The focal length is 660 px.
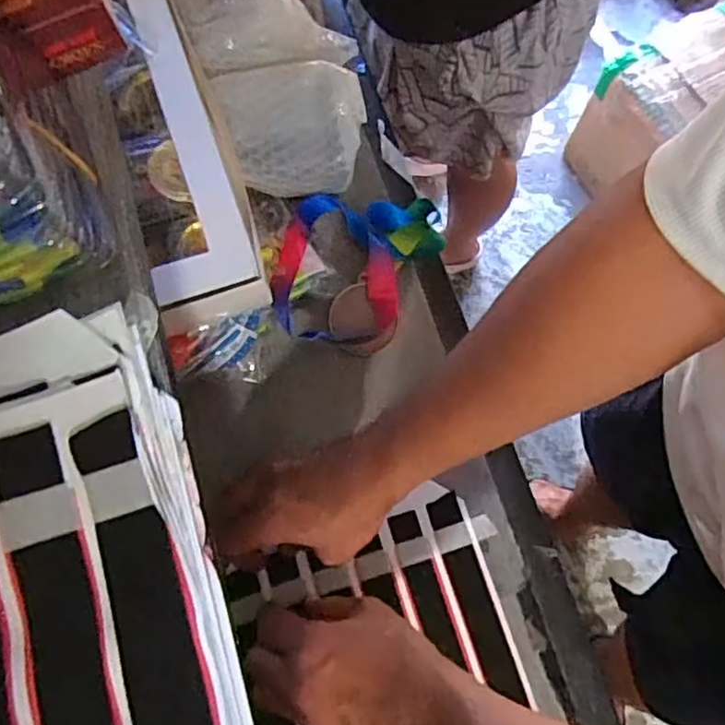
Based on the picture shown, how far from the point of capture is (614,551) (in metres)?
1.32

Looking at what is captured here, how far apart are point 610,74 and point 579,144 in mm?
210

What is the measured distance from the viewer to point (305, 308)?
1.948 ft

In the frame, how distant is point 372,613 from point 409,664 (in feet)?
0.17

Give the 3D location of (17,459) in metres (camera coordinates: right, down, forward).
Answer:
(-0.135, 0.037, 0.261)

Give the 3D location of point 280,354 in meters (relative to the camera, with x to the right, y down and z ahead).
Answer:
(-0.074, -0.008, 0.599)

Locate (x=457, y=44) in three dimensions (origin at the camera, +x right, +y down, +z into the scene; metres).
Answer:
(0.102, -0.343, 0.686)

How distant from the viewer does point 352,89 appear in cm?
52.9

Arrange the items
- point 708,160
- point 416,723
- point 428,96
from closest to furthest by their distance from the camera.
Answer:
point 708,160 < point 416,723 < point 428,96

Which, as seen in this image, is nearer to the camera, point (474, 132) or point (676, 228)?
point (676, 228)

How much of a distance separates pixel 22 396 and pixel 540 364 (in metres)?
0.26

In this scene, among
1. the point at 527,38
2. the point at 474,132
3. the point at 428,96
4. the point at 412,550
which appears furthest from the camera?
the point at 474,132

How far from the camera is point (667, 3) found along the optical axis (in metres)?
1.58

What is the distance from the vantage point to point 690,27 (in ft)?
3.96

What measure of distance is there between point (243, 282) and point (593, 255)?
0.22 meters

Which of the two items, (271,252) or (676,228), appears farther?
(271,252)

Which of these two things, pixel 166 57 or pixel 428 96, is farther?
pixel 428 96

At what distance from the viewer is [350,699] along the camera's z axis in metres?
0.44

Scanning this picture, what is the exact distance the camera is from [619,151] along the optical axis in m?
1.29

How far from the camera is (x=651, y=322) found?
322 mm

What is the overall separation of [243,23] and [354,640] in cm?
48.2

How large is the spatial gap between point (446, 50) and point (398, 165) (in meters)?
0.15

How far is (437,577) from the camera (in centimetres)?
55.1
